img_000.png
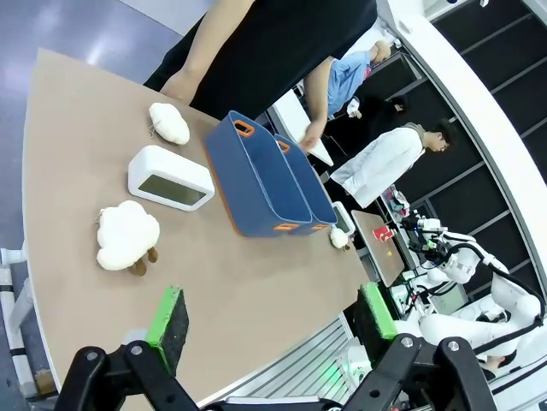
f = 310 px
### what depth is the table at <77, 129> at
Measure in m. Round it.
0.4

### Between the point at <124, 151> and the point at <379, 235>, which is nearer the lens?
point at <124, 151>

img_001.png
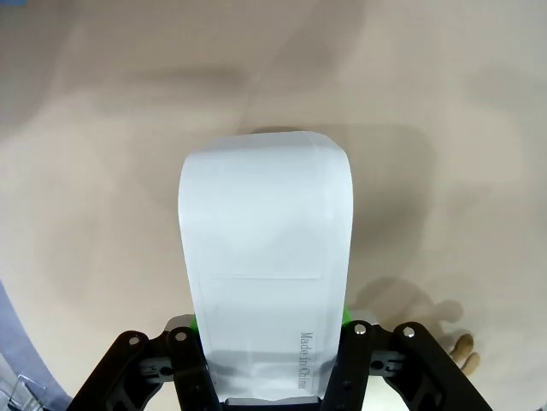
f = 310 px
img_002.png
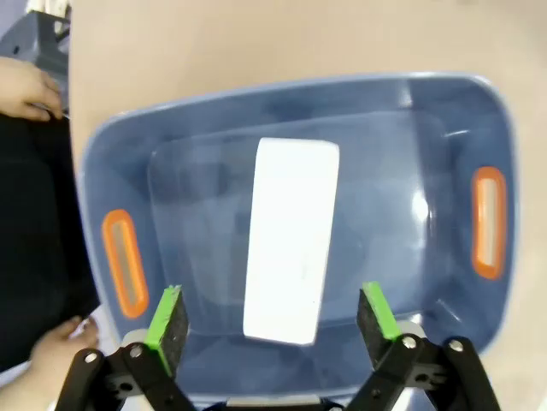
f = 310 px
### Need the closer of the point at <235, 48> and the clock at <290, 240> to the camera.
clock at <290, 240>

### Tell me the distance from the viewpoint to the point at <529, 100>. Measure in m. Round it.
0.2

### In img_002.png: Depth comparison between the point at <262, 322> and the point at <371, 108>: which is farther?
point at <371, 108>

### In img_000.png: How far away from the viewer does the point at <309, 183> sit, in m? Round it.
1.0

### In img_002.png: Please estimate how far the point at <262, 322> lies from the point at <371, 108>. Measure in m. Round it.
0.2

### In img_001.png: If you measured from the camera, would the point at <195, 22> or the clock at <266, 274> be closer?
clock at <266, 274>

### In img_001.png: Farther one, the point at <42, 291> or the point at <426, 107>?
point at <42, 291>

